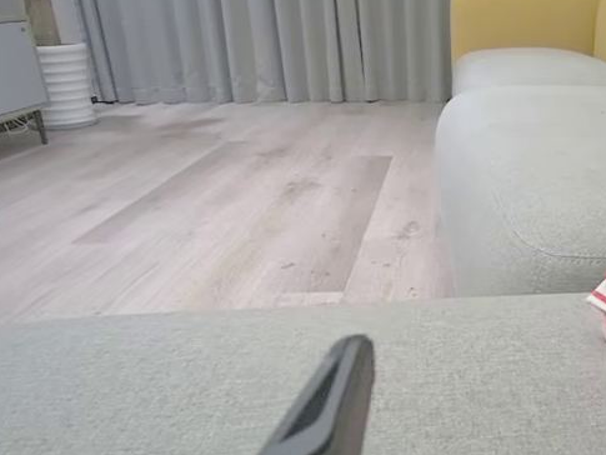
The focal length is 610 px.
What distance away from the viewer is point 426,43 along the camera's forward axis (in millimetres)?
3524

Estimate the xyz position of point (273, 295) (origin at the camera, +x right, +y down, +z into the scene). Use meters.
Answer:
(-0.058, 0.140, 1.314)

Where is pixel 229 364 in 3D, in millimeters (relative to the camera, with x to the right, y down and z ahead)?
(-39, 74, 347)

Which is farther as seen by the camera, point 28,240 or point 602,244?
point 28,240

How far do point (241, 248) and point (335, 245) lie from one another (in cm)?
22.2

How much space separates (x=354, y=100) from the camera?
12.181 feet

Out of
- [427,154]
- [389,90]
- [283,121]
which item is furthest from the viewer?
[389,90]

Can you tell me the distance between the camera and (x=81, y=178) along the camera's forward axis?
7.872ft

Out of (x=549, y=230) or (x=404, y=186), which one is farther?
(x=404, y=186)

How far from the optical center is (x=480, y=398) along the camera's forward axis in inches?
10.62

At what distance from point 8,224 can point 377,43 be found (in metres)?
2.278

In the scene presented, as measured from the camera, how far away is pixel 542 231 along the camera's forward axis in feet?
1.928

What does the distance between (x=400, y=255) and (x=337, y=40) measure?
2.452 metres

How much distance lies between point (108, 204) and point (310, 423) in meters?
2.039

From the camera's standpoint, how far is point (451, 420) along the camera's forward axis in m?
0.257

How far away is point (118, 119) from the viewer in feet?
11.285

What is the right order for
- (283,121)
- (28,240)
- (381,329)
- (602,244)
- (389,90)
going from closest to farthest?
(381,329), (602,244), (28,240), (283,121), (389,90)

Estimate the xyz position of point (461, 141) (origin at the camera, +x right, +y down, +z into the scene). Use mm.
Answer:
(276, -156, 1080)

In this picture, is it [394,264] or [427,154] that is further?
[427,154]

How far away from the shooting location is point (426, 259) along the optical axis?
55.78 inches

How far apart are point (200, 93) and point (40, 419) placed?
371.1 cm

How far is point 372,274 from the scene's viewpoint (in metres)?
1.366

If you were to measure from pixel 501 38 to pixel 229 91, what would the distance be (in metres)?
1.743
